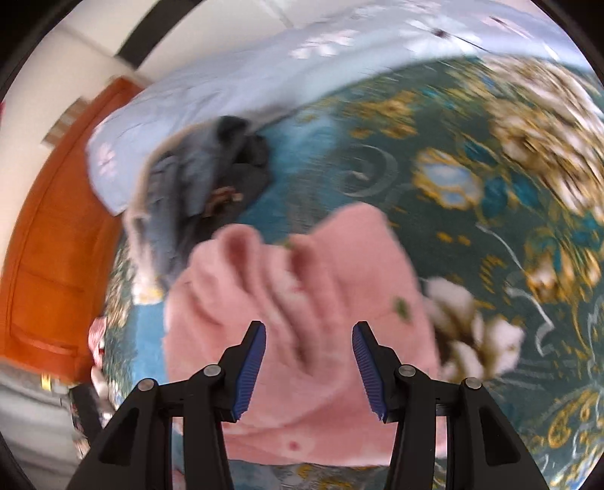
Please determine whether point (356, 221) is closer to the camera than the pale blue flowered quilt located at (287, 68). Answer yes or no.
Yes.
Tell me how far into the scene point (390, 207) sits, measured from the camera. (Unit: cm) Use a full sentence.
Seen from the camera, point (390, 207) lies at a depth of 22.4 cm.
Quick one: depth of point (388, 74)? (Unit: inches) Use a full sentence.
Looking through the camera, point (388, 74) is about 11.3 in away.
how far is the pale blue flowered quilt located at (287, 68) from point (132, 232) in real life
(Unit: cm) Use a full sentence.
The straight-line distance between point (132, 232) and the pale blue flowered quilt located at (287, 68) is 43.3 cm.
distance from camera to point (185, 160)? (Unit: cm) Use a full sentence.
The depth of point (185, 160) is 27.9 cm.
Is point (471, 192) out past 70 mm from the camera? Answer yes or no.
Yes.
